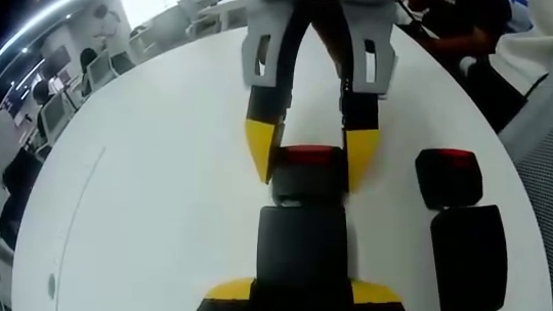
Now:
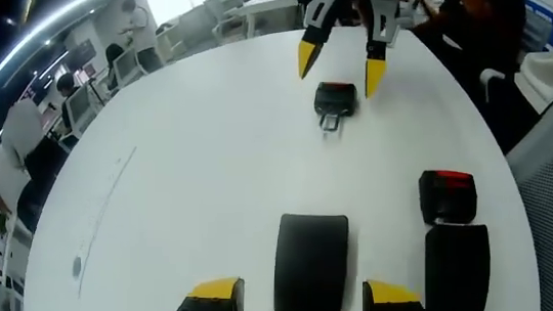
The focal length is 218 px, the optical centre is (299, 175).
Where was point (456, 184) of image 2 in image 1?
[459, 163]
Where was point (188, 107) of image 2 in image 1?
[159, 103]
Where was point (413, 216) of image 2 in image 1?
[413, 200]
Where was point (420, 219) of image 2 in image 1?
[421, 203]
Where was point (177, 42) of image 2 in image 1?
[151, 44]
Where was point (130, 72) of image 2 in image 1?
[104, 76]
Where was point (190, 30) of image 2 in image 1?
[164, 31]
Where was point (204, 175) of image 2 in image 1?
[174, 171]
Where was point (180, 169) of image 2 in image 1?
[149, 167]
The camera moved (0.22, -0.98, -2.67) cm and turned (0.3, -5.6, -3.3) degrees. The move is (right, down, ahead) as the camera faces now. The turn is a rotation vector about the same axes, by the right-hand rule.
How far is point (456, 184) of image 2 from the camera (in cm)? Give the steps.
Same point in image 1: (459, 163)
Lens distortion: too large to triangulate
Depth by eye ≈ 14.5 cm
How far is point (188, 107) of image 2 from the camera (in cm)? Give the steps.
Same point in image 1: (159, 103)
Lens distortion: too large to triangulate
Depth by eye ≈ 34.3 cm
